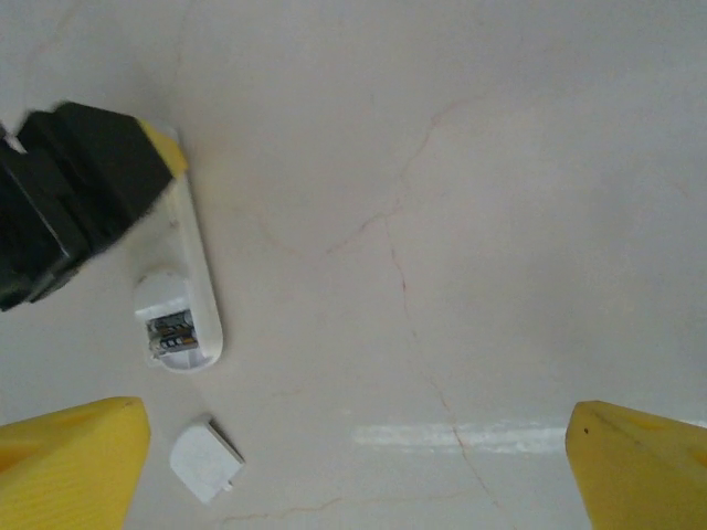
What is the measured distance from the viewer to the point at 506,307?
7.25 inches

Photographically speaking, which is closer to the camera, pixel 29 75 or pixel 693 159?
pixel 693 159

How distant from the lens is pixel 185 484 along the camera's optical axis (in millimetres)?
286

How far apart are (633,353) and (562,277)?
0.125 feet

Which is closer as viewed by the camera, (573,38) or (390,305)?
(573,38)

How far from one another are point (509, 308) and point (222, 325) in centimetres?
16.4

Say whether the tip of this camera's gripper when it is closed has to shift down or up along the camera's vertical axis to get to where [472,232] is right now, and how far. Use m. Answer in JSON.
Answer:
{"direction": "up", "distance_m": 0.048}

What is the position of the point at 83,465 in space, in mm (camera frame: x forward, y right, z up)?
(74, -46, -35)

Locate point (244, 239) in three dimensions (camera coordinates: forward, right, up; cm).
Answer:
(24.5, -6.0, 1.5)

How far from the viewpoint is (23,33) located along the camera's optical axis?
32.1 cm

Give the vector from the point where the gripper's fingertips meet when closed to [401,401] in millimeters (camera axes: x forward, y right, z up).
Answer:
(117, 23, -33)

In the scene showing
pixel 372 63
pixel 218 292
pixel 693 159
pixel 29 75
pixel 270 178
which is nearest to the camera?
pixel 693 159

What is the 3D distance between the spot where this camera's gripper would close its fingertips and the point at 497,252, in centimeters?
11.5

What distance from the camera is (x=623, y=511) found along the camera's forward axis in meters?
0.08

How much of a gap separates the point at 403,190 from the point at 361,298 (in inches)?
2.22

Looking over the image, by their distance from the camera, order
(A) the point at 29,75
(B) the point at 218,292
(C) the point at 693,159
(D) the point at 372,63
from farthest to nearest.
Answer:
(A) the point at 29,75, (B) the point at 218,292, (D) the point at 372,63, (C) the point at 693,159

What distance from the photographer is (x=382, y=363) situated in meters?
0.21

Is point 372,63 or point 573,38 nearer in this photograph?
point 573,38

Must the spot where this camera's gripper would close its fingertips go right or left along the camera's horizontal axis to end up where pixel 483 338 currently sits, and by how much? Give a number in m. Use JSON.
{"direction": "right", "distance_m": 0.056}

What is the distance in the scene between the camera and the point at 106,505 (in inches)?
3.18

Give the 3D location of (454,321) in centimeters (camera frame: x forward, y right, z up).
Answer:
(19.5, 4.6, -2.6)

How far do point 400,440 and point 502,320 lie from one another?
3.12 inches

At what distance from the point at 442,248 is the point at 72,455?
0.16 meters

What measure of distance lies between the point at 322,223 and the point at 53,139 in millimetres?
122

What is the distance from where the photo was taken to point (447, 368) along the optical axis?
19.8 centimetres

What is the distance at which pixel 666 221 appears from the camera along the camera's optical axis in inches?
6.14

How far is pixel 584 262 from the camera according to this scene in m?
0.17
